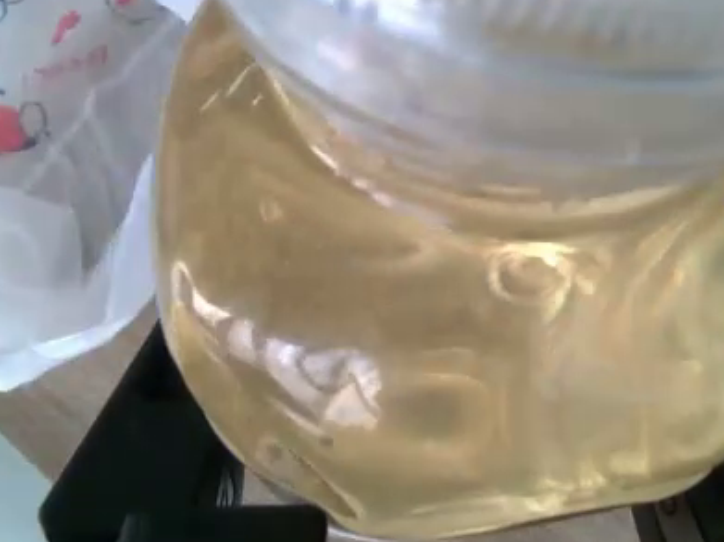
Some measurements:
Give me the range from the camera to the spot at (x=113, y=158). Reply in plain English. By my estimate, the spot at (x=113, y=158) is 35.3 cm from the camera.
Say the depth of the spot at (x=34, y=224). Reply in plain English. The spot at (x=34, y=224) sits 35.6 cm from the camera.
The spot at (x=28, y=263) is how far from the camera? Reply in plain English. The image puts the spot at (x=28, y=263) at a depth of 34.8 cm.
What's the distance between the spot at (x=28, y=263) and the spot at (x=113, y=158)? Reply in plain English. The Euclidean distance from the spot at (x=28, y=263) to the spot at (x=113, y=158) measures 7.8 cm.
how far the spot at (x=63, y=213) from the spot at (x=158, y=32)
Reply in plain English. The spot at (x=63, y=213) and the spot at (x=158, y=32) sit about 13.0 cm from each other.
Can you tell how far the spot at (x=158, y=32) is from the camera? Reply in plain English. Relative to the camera, the spot at (x=158, y=32) sits at a depth of 38.2 cm.
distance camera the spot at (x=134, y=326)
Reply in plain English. The camera is separated from the spot at (x=134, y=326) by 33.5 cm.
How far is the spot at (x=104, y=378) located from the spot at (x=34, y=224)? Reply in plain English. The spot at (x=34, y=224) lies at a distance from the spot at (x=104, y=378) of about 10.4 cm.
